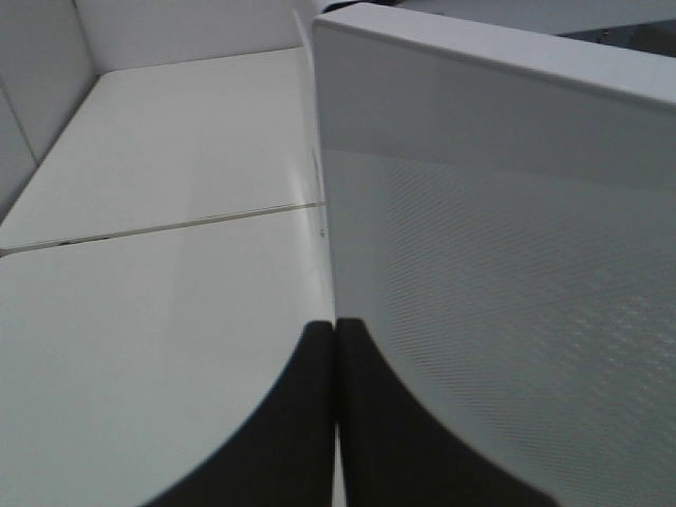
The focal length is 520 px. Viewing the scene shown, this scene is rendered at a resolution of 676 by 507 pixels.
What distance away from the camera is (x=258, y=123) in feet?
2.235

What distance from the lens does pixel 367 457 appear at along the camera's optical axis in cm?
6.8

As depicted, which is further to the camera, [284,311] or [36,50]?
[36,50]

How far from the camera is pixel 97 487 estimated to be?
0.306 m

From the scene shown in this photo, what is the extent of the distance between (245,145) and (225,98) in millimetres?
163

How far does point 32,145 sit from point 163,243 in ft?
0.922

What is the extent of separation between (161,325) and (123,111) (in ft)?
1.516

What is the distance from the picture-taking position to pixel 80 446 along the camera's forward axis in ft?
1.078

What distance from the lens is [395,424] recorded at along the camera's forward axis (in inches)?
3.03

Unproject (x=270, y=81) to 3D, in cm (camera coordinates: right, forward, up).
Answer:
(-9.9, 79.6, 22.6)

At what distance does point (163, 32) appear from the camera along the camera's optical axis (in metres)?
0.835

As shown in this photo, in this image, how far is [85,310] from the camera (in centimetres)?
42.9

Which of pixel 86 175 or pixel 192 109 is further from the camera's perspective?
pixel 192 109

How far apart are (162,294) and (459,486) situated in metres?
0.408

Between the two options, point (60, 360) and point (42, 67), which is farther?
point (42, 67)

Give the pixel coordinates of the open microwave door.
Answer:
[507,265]

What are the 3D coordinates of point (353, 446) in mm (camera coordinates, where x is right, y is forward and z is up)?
(2, 74, -30)

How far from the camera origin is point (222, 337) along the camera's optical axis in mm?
389
